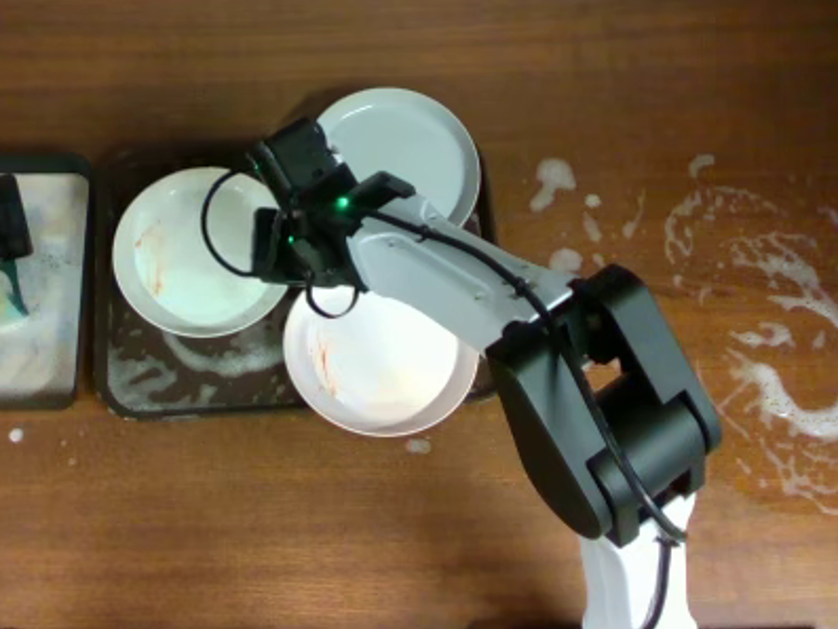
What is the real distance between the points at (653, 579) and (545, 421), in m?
0.166
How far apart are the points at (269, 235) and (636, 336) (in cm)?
40.2
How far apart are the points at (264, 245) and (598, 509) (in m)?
0.419
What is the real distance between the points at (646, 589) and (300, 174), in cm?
37.1
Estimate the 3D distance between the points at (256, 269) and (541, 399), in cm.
39.1
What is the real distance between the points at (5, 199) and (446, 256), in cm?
36.3
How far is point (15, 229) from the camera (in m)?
0.758
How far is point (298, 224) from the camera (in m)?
0.817
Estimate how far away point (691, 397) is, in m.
0.518
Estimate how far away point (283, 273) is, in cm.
85.7
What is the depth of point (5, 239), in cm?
75.7
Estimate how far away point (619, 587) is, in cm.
59.5
